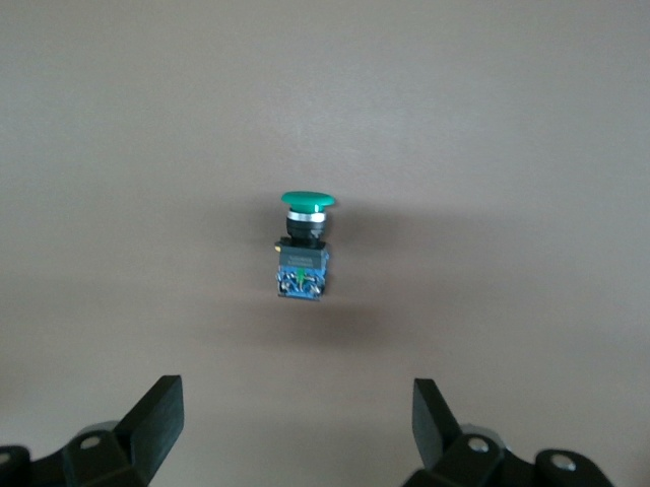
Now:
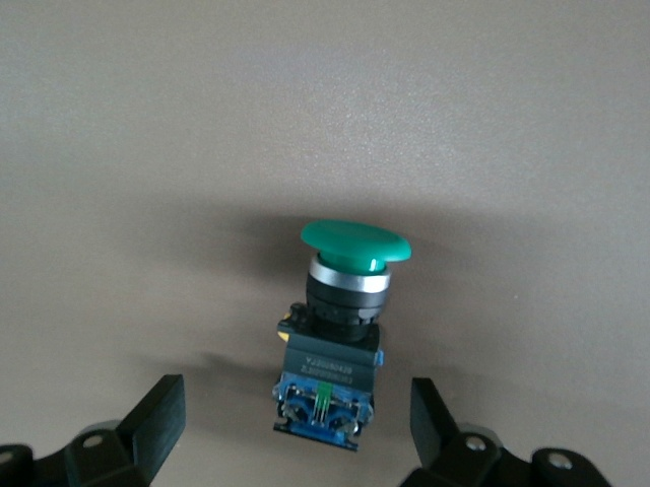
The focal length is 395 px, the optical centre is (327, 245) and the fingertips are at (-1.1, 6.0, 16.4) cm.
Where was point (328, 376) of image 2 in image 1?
[301, 264]
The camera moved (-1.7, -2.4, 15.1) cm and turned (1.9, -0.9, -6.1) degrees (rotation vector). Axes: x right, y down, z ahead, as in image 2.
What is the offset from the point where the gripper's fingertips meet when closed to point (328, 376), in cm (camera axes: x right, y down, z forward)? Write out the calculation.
In image 1: (301, 264)
Lens distortion: small
Corrected for the turn = (301, 264) rotated by (-1.9, 0.9, 6.1) degrees = (305, 275)
Disparity in y = 275 - 376 = -101 px
Pixels from centre = 275 - 245 = 30 px
Depth = (focal length * move down - pixels from centre * move ahead) / disparity = (395 * (-2.4) - 30 * 15.1) / (-101) = (-948 - 453) / (-101) = -1401 / (-101) = 13.9 cm
Right of the camera = (x - centre x) * depth / focal length = (328 - 327) * 13.9 / 395 = 0.0 cm
Down from the camera = (y - centre y) * depth / focal length = (376 - 245) * 13.9 / 395 = 4.6 cm
From the fingertips = (right, down, depth) - fingertips = (0.0, 4.6, 13.9) - (-1.1, 6.0, 16.4) = (1.1, -1.4, -2.5) cm
Between the fingers? maybe
